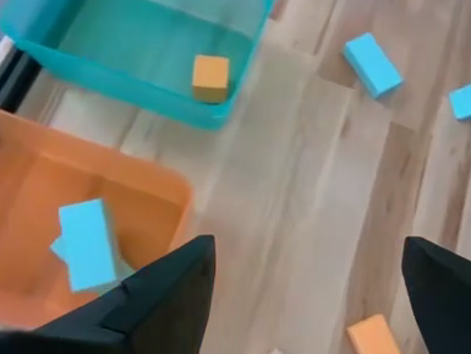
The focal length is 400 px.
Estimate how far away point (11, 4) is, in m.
0.294
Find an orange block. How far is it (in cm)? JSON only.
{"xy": [209, 76], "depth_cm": 33.7}
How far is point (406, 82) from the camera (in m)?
0.395
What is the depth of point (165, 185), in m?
0.313
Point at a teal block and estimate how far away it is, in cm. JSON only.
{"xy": [86, 243], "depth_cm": 27.5}
